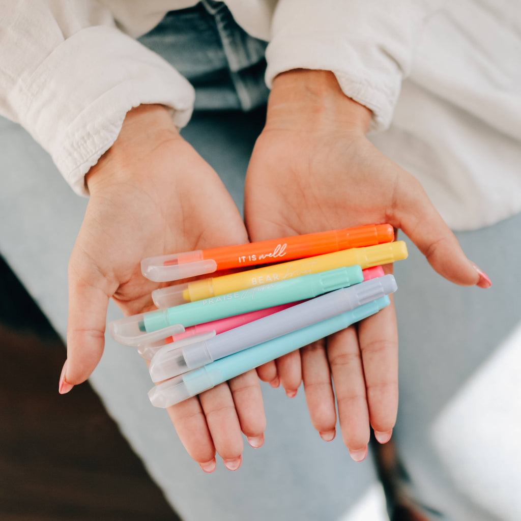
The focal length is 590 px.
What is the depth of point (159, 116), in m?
0.350
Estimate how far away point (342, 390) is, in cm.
30.4
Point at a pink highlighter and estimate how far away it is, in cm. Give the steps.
Pixel: (233, 320)
Edge pixels: (137, 351), (383, 272)
Span in pixels = sqrt((383 - 137)^2 + (351 - 272)^2) = 258 px
Actual span: about 13.5 cm
Depth = focal length * actual span / span in pixels = 590 * 13.5 / 258 = 30.9 cm
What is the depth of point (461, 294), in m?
0.373
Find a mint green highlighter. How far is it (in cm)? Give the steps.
Pixel: (234, 302)
Edge pixels: (111, 334), (361, 273)
Span in pixels = sqrt((361 - 111)^2 + (334 - 273)^2) = 257 px
Actual span: about 13.2 cm
Depth = focal length * actual span / span in pixels = 590 * 13.2 / 257 = 30.3 cm
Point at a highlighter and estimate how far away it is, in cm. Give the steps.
Pixel: (279, 272)
Edge pixels: (152, 297), (406, 247)
Span in pixels = sqrt((406 - 152)^2 + (297 - 247)^2) = 259 px
Actual span: about 13.7 cm
Depth = focal length * actual span / span in pixels = 590 * 13.7 / 259 = 31.2 cm
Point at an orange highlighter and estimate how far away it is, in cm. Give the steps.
Pixel: (262, 252)
Edge pixels: (141, 270), (393, 231)
Span in pixels = sqrt((393 - 141)^2 + (270 - 231)^2) = 255 px
Actual span: about 13.6 cm
Depth = focal length * actual span / span in pixels = 590 * 13.6 / 255 = 31.5 cm
